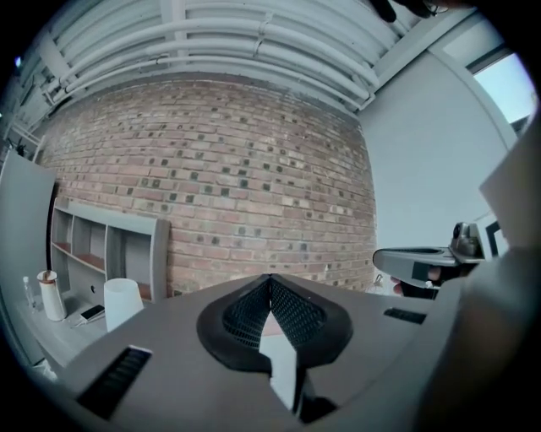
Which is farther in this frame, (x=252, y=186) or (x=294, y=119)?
(x=294, y=119)

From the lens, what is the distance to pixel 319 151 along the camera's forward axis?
29.68 inches

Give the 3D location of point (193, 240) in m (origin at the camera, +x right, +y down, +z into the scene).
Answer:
(-0.332, 0.110, 0.512)

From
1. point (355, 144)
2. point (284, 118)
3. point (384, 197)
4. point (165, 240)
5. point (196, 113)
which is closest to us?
point (165, 240)

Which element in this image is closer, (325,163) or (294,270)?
(294,270)

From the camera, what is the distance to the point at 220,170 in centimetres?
57.5

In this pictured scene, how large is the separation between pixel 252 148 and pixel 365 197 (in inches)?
34.60

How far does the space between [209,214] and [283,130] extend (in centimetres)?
65.8

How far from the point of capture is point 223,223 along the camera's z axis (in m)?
0.557

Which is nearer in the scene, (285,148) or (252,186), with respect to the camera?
(252,186)

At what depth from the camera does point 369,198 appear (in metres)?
0.843

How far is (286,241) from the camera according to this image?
625 millimetres

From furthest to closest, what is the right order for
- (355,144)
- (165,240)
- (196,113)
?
(355,144) > (196,113) > (165,240)

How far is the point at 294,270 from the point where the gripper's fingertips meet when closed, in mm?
573

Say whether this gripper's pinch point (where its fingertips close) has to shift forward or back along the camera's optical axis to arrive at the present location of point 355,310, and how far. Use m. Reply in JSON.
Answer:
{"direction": "back", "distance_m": 0.065}

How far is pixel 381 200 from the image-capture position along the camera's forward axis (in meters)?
0.814

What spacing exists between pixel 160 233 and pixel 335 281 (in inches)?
36.83

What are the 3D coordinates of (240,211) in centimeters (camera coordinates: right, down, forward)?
(-13.2, -1.9, 58.2)

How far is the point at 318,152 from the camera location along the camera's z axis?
0.751 m

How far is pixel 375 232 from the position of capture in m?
0.823

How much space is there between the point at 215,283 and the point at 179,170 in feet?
1.827

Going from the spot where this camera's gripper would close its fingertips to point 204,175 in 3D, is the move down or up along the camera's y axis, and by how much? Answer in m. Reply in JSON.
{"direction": "up", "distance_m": 0.246}

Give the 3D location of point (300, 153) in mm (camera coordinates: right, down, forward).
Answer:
(191, -372, 710)

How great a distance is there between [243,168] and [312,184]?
0.398m

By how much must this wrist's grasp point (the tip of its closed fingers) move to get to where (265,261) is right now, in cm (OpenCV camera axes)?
(-2.6, 17.0, 47.5)

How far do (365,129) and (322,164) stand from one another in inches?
32.58

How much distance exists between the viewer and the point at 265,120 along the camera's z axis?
0.677 m
